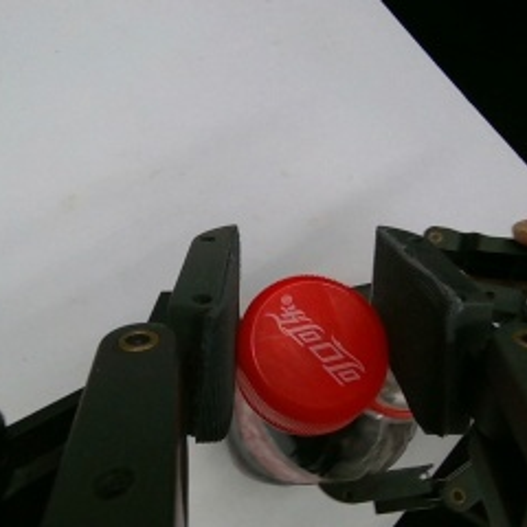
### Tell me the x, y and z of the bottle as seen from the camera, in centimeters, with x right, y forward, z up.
(0.9, 8.3, -2.9)

